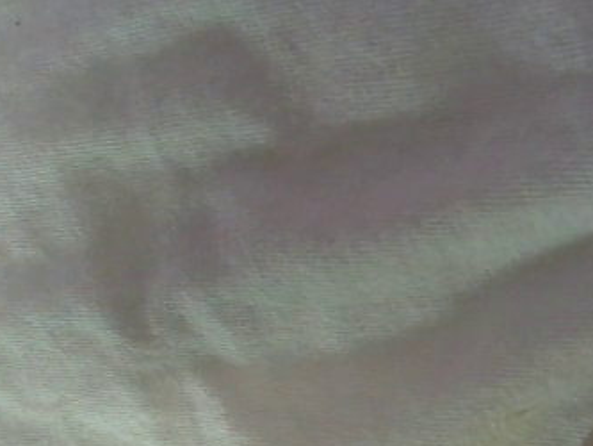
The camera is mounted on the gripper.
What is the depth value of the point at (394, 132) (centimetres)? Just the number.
9.2
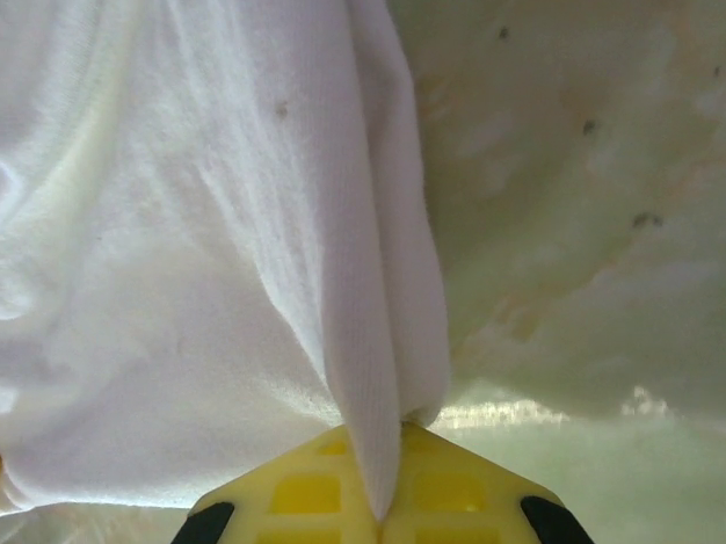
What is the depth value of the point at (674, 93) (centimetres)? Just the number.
7.0
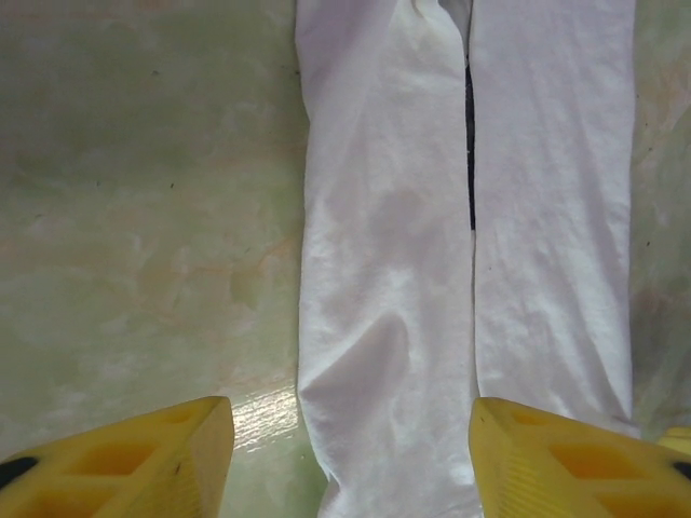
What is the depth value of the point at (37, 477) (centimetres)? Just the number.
6.0
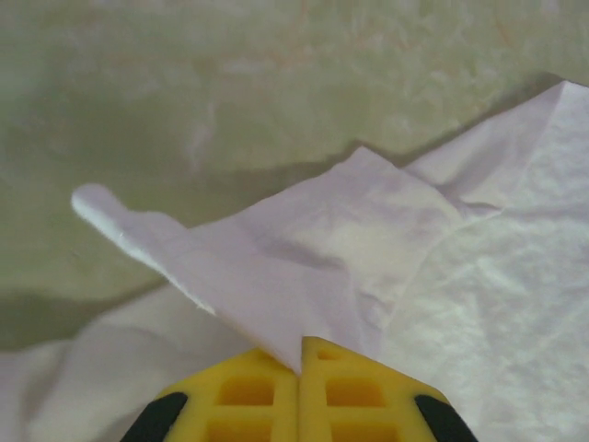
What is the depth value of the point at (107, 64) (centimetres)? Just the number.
17.7
